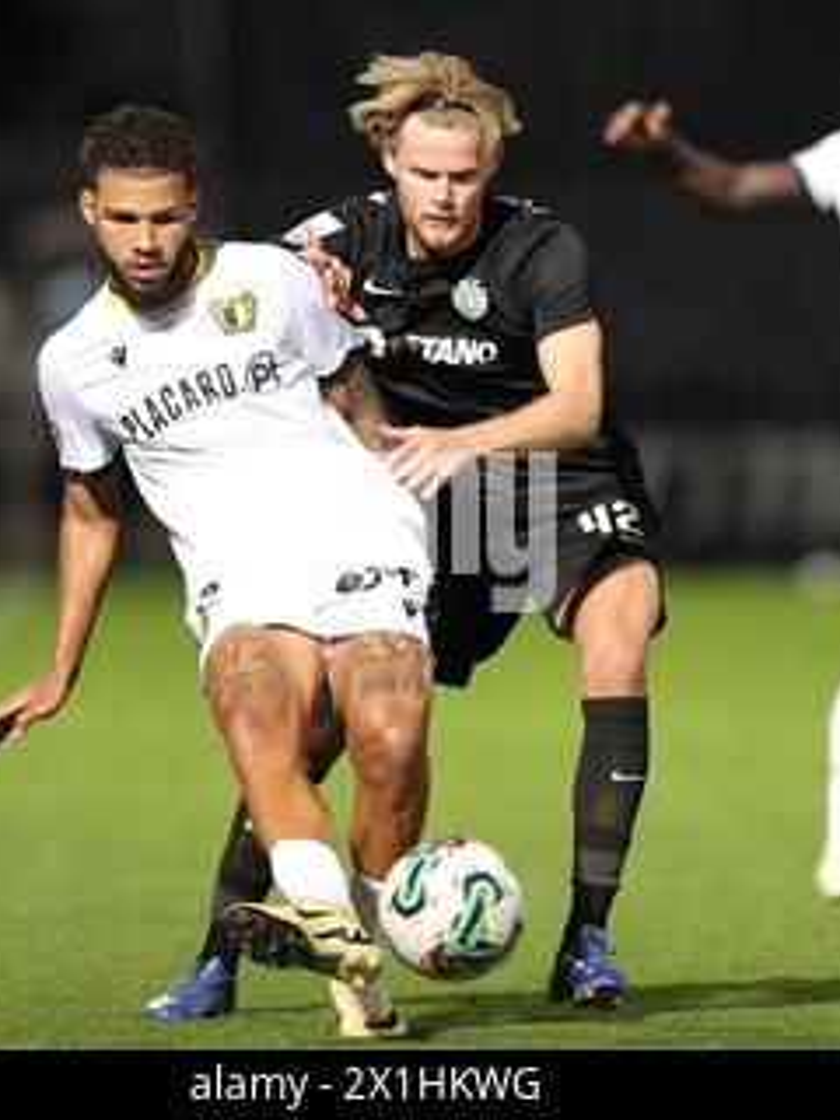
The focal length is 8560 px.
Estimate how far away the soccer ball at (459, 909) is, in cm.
1664.1
